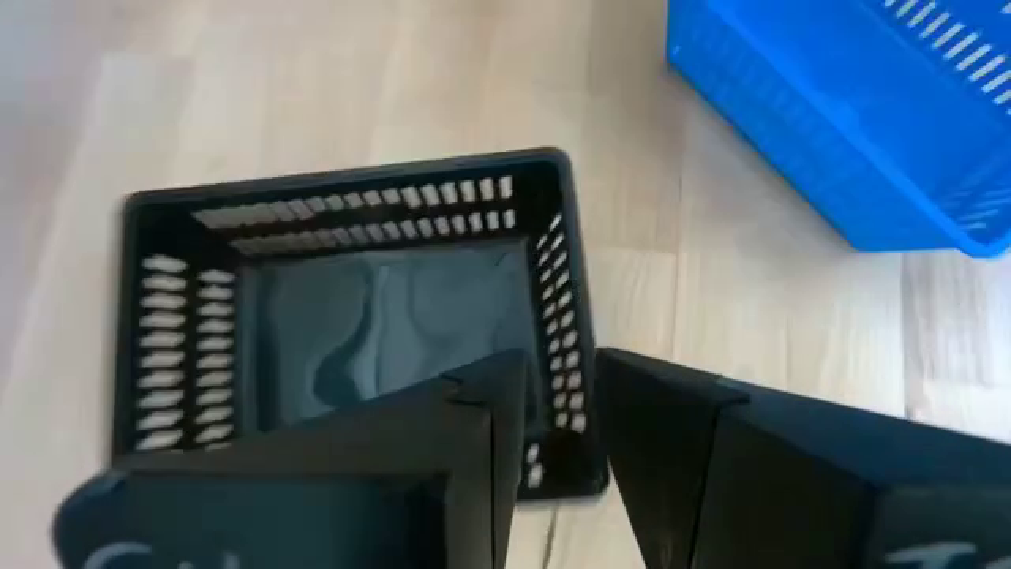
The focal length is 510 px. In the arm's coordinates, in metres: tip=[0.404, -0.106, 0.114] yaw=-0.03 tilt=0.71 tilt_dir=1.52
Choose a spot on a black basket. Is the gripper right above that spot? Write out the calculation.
Black basket: pixel (240, 263)
Where the gripper would land: (533, 426)
Offset right in the picture ≈ -0.122 m
Offset up in the picture ≈ 0.064 m
Picture right, in the arm's axes = (cos(yaw), sin(yaw)) = (cos(-0.03), sin(-0.03)) = (1.000, -0.030)
Picture up, in the arm's axes = (-sin(yaw), cos(yaw)) = (0.030, 1.000)
Move = offset right × picture right + offset up × picture up = -0.122 × (1.000, -0.030) + 0.064 × (0.030, 1.000) = (-0.120, 0.068) m
New position = tip + move = (0.404, -0.106) + (-0.120, 0.068) = (0.284, -0.038) m
Length of the move = √((-0.120)² + 0.068²) = 0.138 m
Lined up (within 0.02 m)? 0.138 ≥ 0.02, so no
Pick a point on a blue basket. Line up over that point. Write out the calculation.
Blue basket: pixel (858, 84)
Where the gripper would land: (533, 426)
Offset right in the picture ≈ 0.143 m
Offset up in the picture ≈ 0.141 m
Picture right, in the arm's axes = (cos(yaw), sin(yaw)) = (cos(-0.03), sin(-0.03)) = (1.000, -0.030)
Picture up, in the arm's axes = (-sin(yaw), cos(yaw)) = (0.030, 1.000)
Move = offset right × picture right + offset up × picture up = 0.143 × (1.000, -0.030) + 0.141 × (0.030, 1.000) = (0.147, 0.137) m
New position = tip + move = (0.404, -0.106) + (0.147, 0.137) = (0.551, 0.031) m
Length of the move = √(0.147² + 0.137²) = 0.201 m
Lined up before moving (within 0.02 m)? 0.201 ≥ 0.02, so no
